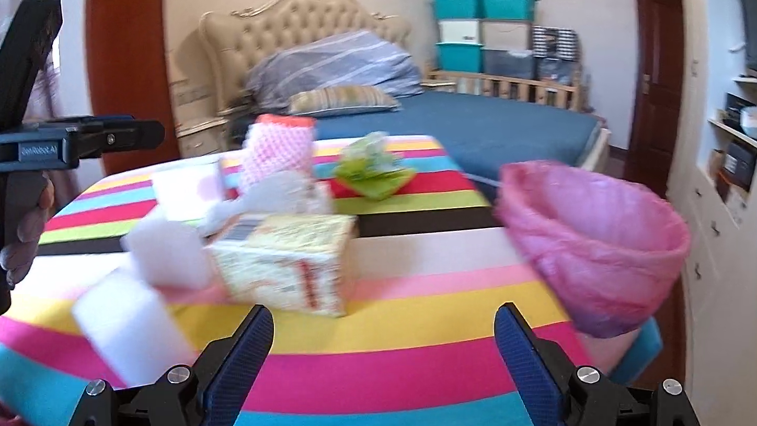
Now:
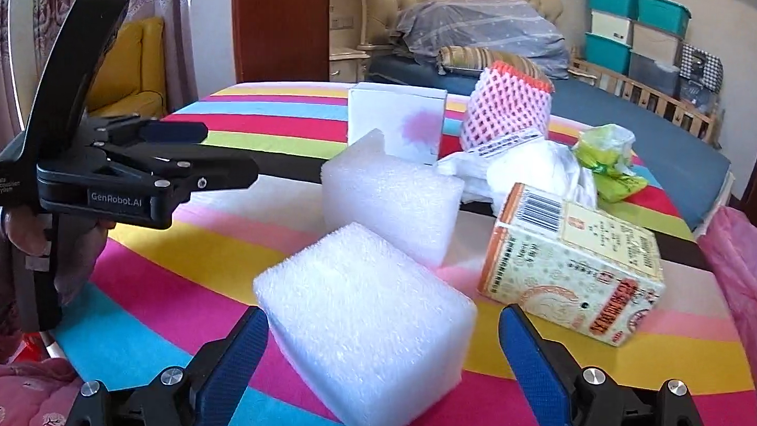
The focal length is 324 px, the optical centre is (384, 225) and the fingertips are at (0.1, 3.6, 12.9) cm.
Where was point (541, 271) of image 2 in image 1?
[243, 272]
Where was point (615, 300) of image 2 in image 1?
[307, 278]
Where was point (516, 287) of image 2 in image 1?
[238, 288]
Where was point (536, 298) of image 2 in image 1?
[256, 293]
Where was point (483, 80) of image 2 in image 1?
[254, 134]
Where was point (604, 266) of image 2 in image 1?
[275, 255]
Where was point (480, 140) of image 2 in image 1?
[253, 184]
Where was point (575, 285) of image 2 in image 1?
[269, 275]
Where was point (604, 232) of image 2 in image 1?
[289, 230]
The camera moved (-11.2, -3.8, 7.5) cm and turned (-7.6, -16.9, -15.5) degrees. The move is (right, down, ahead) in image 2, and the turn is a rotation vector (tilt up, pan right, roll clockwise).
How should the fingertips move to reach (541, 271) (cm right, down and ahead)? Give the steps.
Match in image 1: (243, 272)
Lens distortion: too large to triangulate
Depth by eye ≈ 14.8 cm
Right of the camera ≈ 7.9 cm
Down from the camera ≈ 2.3 cm
From the fingertips = (right, down, depth) - fingertips = (7.9, 2.3, 14.8) - (0.1, 3.6, 12.9) = (7.8, -1.3, 1.9) cm
Between the fingers? no
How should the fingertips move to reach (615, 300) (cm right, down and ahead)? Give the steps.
Match in image 1: (307, 278)
Lens distortion: too large to triangulate
Depth by eye ≈ 13.0 cm
Right of the camera ≈ 11.7 cm
Down from the camera ≈ 3.8 cm
From the fingertips = (right, down, depth) - fingertips = (11.7, 3.8, 13.0) - (0.1, 3.6, 12.9) = (11.6, 0.2, 0.1) cm
Between the fingers? no
